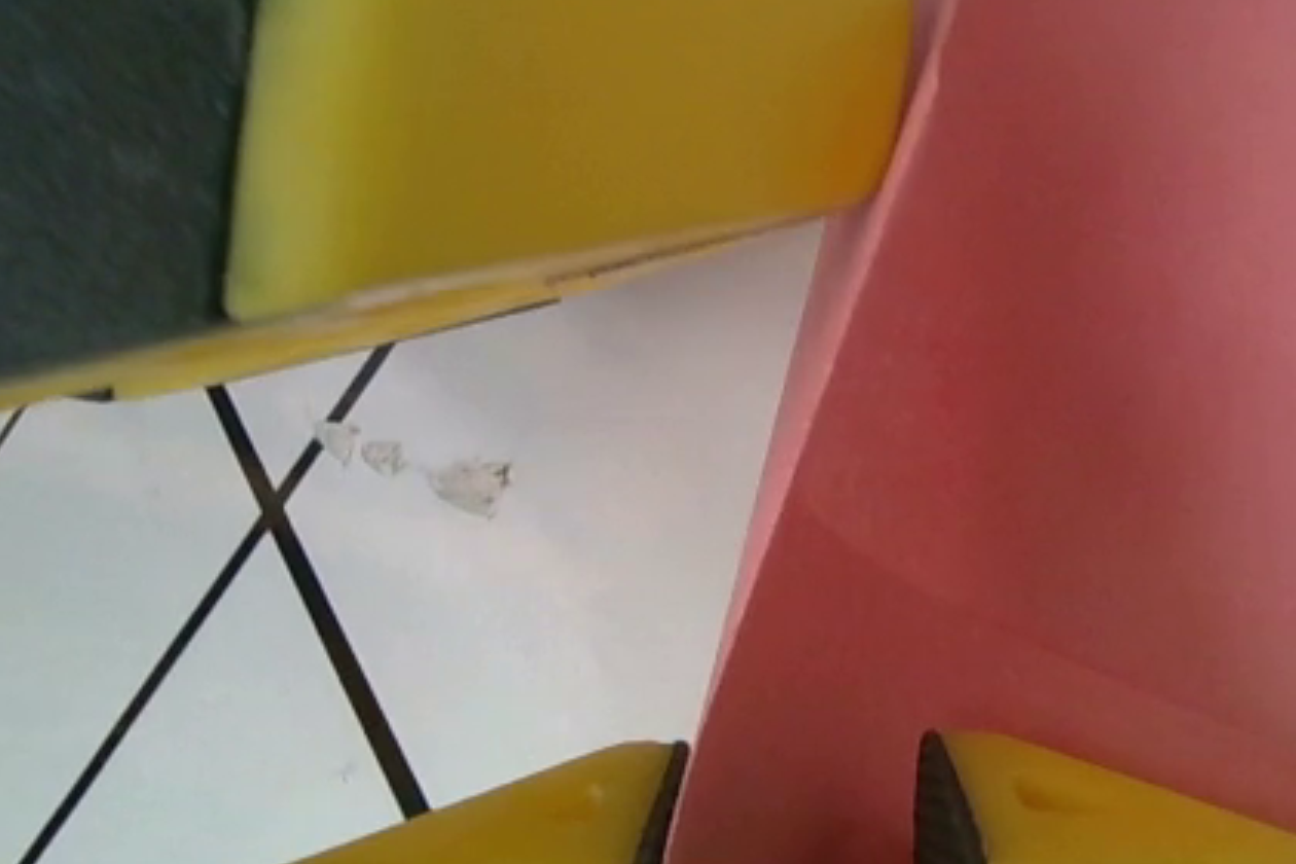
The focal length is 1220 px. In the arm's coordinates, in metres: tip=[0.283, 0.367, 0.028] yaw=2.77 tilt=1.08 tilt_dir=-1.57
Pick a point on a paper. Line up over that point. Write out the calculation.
Paper: at (1109, 368)
Going straight down, the gripper lands at: (818, 804)
Gap right in the image ≈ 0.025 m
Gap up in the image ≈ 0.033 m
Image right, in the arm's axes = (cos(yaw), sin(yaw)) = (cos(2.77), sin(2.77)) = (-0.932, 0.363)
Image up, in the arm's axes = (-sin(yaw), cos(yaw)) = (-0.363, -0.932)
Move = gap right × image right + gap up × image up = 0.025 × (-0.932, 0.363) + 0.033 × (-0.363, -0.932) = (-0.035, -0.022) m
Target = tip + move = (0.283, 0.367) + (-0.035, -0.022) = (0.248, 0.345) m
Length of the move = √((-0.035)² + (-0.022)²) = 0.041 m
Lined up before the move (within 0.02 m)? 0.041 ≥ 0.02, so no
